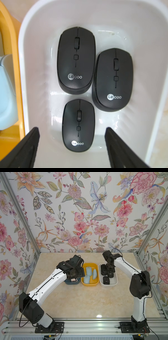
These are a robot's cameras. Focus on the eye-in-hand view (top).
How far back from the lens is the white bin at (x=34, y=58)? Answer in a sentence. -> Looking through the camera, the white bin at (x=34, y=58) is about 123 mm away.
The white bin at (x=34, y=58) relative to the end effector axis, up/down, as seen from the wrist camera? Answer in a sentence. -> The end-effector-frame vertical offset from the gripper line to the white bin at (x=34, y=58) comes out to 57 mm up.
What's the sideways correction so the jaws line up with the white bin at (x=34, y=58)? Answer in a sentence. -> Compared with the fingertips, the white bin at (x=34, y=58) sits off to the side by 51 mm left.
